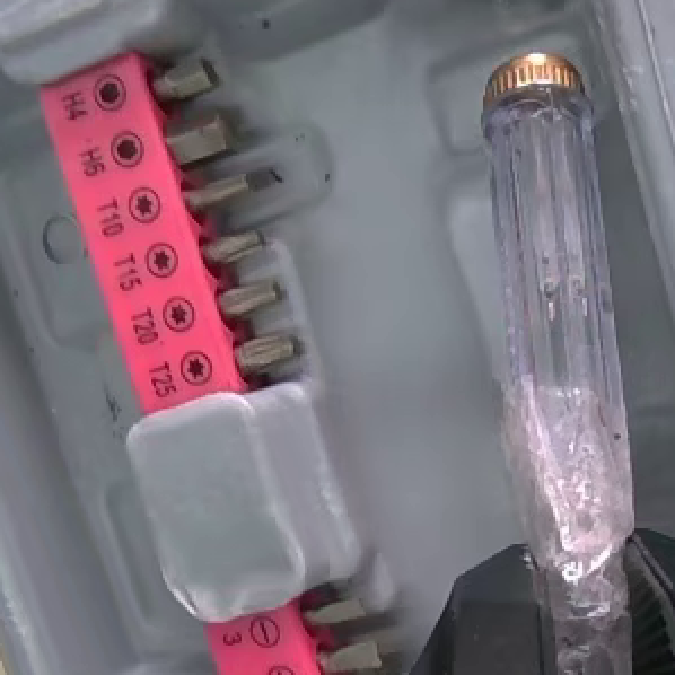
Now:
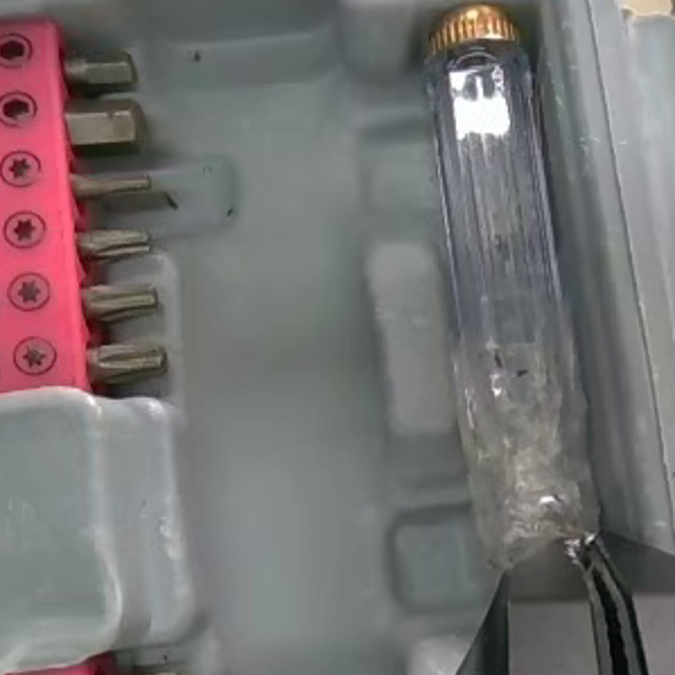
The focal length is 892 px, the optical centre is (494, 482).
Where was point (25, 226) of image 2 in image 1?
[161, 257]
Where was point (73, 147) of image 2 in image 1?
[181, 168]
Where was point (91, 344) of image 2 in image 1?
[237, 343]
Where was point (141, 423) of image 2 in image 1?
[288, 408]
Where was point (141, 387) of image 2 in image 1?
[284, 369]
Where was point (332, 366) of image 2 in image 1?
[437, 322]
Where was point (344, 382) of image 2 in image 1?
[449, 335]
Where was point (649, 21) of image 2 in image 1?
out of view
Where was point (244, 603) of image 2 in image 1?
[401, 533]
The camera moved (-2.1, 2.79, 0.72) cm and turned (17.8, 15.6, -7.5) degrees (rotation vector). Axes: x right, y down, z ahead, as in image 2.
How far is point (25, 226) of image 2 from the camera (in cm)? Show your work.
Match in image 1: (161, 257)
Lens distortion: small
Without the rotation = (161, 257) rotated by (-17.8, -15.6, 7.5) degrees = (-116, 465)
Disparity in y = 465 - 226 = 239 px
Pixels from centre = 465 - 482 = -17 px
Depth = (focal length × move down - pixels from centre × move ahead) / disparity = (892 × 2.79 - (-17) × 0.72) / 239 = (2488.68 - (-12.24)) / 239 = 2500.92 / 239 = 10.5 cm
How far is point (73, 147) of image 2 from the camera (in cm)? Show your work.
Match in image 1: (181, 168)
Lens distortion: small
Without the rotation = (181, 168) rotated by (-17.8, -15.6, 7.5) degrees = (-63, 380)
Disparity in y = 380 - 147 = 233 px
Pixels from centre = 380 - 482 = -102 px
Depth = (focal length × move down - pixels from centre × move ahead) / disparity = (892 × 2.79 - (-102) × 0.72) / 233 = (2488.68 - (-73.44)) / 233 = 2562.12 / 233 = 11.0 cm
